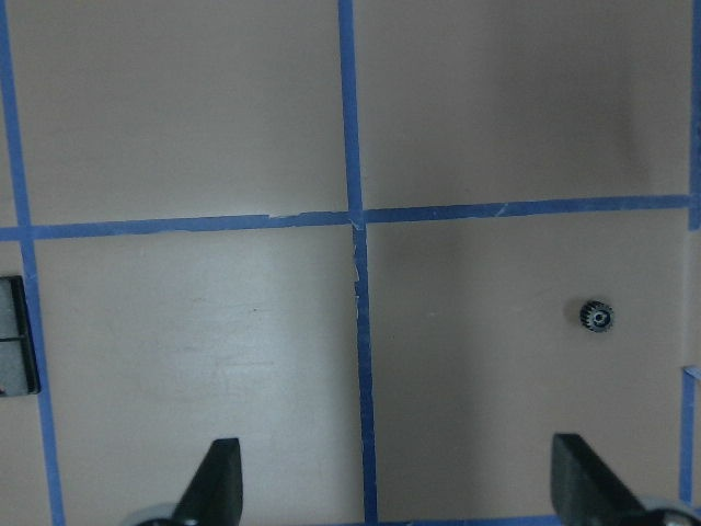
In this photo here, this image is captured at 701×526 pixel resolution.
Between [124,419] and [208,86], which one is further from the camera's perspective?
[124,419]

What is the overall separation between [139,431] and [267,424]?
0.320 feet

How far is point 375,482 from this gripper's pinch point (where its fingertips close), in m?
0.255

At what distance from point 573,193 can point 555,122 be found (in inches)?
2.04

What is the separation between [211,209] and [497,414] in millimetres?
261

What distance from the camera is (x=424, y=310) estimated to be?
374mm

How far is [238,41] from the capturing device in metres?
0.351

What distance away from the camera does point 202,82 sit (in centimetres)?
35.5

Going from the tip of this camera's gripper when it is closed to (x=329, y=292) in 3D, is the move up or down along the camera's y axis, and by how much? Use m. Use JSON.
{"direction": "up", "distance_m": 0.038}

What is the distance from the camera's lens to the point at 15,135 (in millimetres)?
359

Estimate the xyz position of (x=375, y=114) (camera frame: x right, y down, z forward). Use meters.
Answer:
(0.015, -0.106, 0.357)

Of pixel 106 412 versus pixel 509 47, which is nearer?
pixel 509 47

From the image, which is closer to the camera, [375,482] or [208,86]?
[208,86]

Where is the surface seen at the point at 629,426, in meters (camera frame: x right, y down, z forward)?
(0.209, 0.123, 0.384)

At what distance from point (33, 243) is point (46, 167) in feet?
0.185

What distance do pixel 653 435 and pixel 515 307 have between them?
0.147 metres

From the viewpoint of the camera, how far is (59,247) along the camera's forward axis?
0.368 meters

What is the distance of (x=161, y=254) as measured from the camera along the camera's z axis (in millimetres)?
369

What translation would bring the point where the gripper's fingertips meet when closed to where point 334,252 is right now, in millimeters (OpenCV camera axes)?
(-26, -67, 209)

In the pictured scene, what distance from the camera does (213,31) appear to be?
35.1cm

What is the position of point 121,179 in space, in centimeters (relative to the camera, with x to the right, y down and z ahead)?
(-16.6, -6.1, 36.3)

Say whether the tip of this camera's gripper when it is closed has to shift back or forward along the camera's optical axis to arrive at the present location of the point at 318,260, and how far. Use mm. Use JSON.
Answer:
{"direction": "forward", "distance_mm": 209}

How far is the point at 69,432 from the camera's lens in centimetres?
38.5

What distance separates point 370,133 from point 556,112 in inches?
5.18

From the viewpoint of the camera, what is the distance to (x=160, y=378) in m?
0.380
